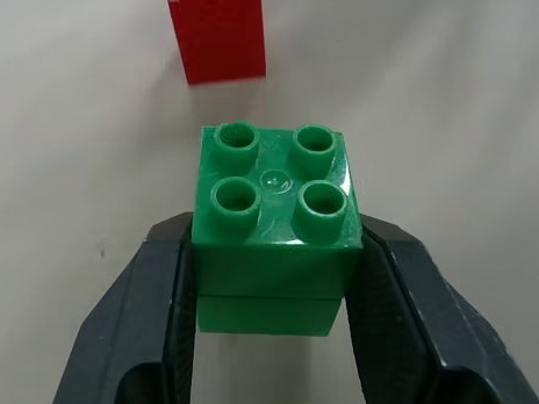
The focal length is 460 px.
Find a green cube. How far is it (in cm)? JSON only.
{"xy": [277, 223], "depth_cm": 8.1}
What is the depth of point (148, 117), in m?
0.176
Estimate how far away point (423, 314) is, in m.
0.062
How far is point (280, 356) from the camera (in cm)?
10.2
